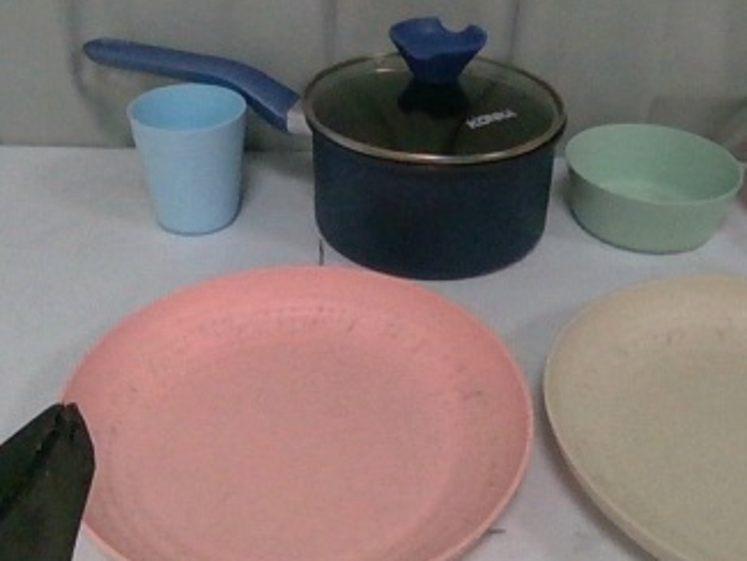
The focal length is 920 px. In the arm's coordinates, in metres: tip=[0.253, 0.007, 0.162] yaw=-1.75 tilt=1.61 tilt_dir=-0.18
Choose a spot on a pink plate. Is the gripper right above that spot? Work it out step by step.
Pink plate: pixel (311, 435)
Going straight down, the gripper lands: below the picture
Error right in the picture ≈ -0.024 m
Error up in the picture ≈ 0.275 m
Picture right, in the arm's axes = (cos(yaw), sin(yaw)) = (cos(-1.75), sin(-1.75)) = (-0.178, -0.984)
Picture up, in the arm's axes = (-sin(yaw), cos(yaw)) = (0.984, -0.178)
Move = error right × picture right + error up × picture up = -0.024 × (-0.178, -0.984) + 0.275 × (0.984, -0.178) = (0.275, -0.025) m
Goal = tip + move = (0.253, 0.007) + (0.275, -0.025) = (0.528, -0.018) m
Distance to move = √(0.275² + (-0.025)²) = 0.276 m
Lined up (within 0.02 m)? 0.276 ≥ 0.02, so no
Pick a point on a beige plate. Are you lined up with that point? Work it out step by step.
Beige plate: pixel (699, 392)
Going straight down, the gripper lands: below the picture
Error right in the picture ≈ 0.181 m
Error up in the picture ≈ 0.308 m
Picture right, in the arm's axes = (cos(yaw), sin(yaw)) = (cos(-1.75), sin(-1.75)) = (-0.178, -0.984)
Picture up, in the arm's axes = (-sin(yaw), cos(yaw)) = (0.984, -0.178)
Move = error right × picture right + error up × picture up = 0.181 × (-0.178, -0.984) + 0.308 × (0.984, -0.178) = (0.271, -0.233) m
Goal = tip + move = (0.253, 0.007) + (0.271, -0.233) = (0.524, -0.226) m
Distance to move = √(0.271² + (-0.233)²) = 0.357 m
Lined up (within 0.02 m)? 0.357 ≥ 0.02, so no
